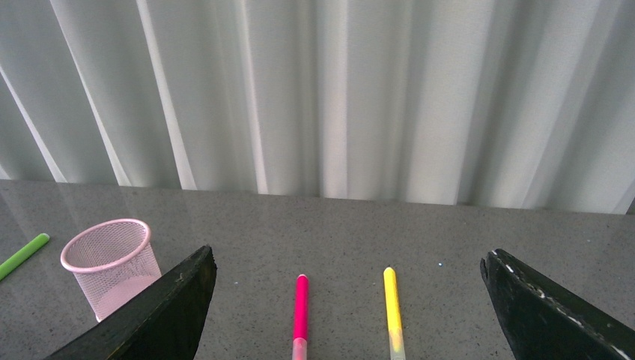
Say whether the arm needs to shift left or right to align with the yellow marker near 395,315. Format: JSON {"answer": "right"}
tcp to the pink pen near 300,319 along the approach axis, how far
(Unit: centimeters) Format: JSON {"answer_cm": 17.8}
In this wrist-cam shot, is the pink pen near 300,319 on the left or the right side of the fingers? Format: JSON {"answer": "left"}
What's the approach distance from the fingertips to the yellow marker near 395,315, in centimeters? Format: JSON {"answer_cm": 18.1}
